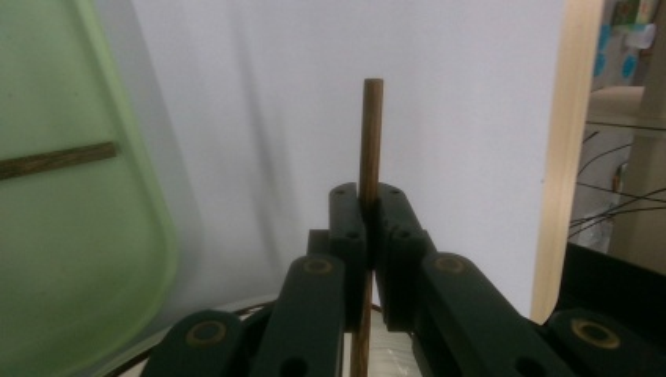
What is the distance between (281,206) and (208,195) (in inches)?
1.18

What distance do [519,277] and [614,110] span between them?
52.01 inches

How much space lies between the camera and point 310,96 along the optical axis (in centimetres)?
13.1

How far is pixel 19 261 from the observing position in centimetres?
9.9

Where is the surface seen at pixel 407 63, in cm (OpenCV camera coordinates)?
(3.3, -5.5, 15.1)

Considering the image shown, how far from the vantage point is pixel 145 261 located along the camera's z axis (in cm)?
11.8

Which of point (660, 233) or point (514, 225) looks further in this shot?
point (660, 233)

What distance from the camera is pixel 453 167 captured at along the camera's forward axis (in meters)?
0.19

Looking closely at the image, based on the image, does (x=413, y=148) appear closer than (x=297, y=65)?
No

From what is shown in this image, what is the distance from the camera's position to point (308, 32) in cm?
12.3

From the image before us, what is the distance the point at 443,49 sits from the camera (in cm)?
16.0

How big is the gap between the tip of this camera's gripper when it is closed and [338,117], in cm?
4.6

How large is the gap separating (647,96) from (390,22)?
4.665 ft

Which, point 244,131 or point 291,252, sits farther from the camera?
point 291,252

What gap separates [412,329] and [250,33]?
101 mm

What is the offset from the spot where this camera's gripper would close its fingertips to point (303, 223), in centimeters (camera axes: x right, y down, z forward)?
(-2.1, 0.9, 3.5)

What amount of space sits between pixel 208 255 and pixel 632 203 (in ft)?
5.28

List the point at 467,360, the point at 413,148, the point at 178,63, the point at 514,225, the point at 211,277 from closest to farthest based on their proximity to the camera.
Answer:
the point at 467,360 < the point at 178,63 < the point at 211,277 < the point at 413,148 < the point at 514,225

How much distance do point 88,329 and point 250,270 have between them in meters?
0.06

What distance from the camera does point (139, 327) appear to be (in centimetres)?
12.0

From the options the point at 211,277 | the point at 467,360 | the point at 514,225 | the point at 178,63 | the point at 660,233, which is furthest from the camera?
the point at 660,233

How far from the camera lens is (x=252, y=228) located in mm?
135

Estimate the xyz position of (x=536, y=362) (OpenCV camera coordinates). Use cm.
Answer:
(2.8, 2.4, 4.6)

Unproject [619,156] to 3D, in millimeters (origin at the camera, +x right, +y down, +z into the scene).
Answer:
(1152, -128, 1359)

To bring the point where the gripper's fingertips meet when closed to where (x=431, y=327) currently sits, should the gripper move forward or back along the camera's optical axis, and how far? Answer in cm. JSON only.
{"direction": "back", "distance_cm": 4.5}

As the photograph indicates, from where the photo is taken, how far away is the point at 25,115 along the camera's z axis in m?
0.09

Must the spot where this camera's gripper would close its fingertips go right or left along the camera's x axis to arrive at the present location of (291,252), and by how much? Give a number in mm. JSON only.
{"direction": "left", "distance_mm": 27}
